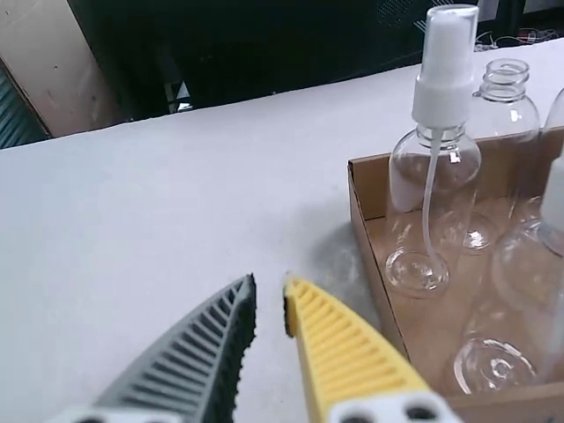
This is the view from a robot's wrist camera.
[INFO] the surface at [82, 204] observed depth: 437 mm
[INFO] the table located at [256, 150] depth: 469 mm
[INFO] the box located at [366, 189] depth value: 333 mm
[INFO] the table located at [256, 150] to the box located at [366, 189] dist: 178 mm
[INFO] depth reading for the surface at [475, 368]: 246 mm
